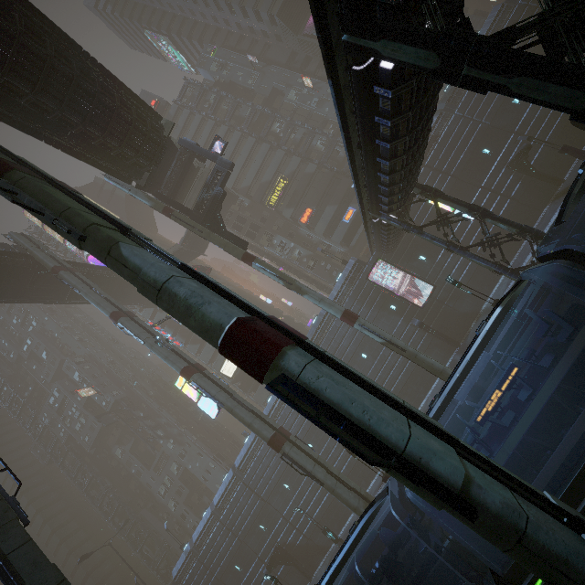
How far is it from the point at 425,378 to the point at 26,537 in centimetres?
3063

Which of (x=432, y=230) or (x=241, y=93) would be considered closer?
(x=432, y=230)

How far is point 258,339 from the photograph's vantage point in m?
5.48

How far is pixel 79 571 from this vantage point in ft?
197

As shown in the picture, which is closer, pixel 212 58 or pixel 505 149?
pixel 505 149

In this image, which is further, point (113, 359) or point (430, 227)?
point (113, 359)

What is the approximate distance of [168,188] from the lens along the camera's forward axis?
101ft

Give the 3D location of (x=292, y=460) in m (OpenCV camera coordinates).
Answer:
(-0.03, 11.83, 20.62)

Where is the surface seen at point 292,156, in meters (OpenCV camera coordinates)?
(-0.08, -22.64, 48.78)

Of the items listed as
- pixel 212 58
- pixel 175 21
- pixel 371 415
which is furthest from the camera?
pixel 175 21

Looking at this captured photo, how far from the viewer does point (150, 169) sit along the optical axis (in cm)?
2266

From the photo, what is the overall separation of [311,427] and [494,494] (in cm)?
3177

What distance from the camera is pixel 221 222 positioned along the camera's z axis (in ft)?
82.5

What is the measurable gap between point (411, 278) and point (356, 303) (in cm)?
637

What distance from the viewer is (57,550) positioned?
6281 cm

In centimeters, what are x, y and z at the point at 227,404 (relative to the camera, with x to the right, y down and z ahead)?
(-506, 867, 2264)

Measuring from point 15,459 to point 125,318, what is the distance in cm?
7982

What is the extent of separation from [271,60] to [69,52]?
158 ft

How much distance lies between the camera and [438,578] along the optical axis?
10.1 meters

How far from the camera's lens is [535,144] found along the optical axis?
93.3ft

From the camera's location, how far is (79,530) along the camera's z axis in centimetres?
6656

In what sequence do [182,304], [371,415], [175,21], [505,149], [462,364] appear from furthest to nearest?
[175,21] > [505,149] > [462,364] > [182,304] > [371,415]

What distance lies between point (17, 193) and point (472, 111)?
124 ft
